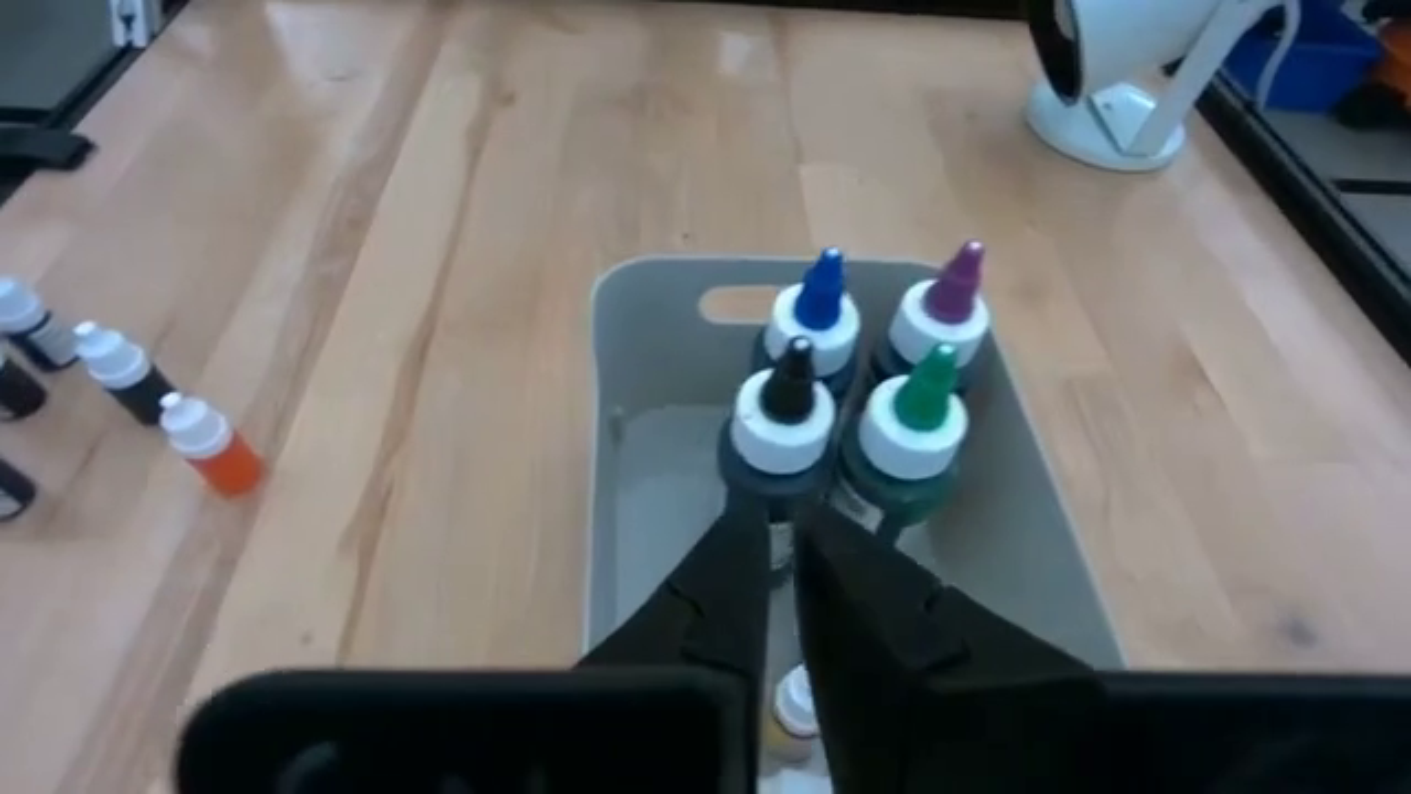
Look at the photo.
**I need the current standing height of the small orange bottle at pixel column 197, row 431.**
4.7cm.

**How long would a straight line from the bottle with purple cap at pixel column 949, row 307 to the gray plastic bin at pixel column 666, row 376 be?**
12.4cm.

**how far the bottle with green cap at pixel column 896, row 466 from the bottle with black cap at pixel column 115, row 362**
28.5cm.

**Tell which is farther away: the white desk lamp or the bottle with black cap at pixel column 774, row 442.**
The white desk lamp.

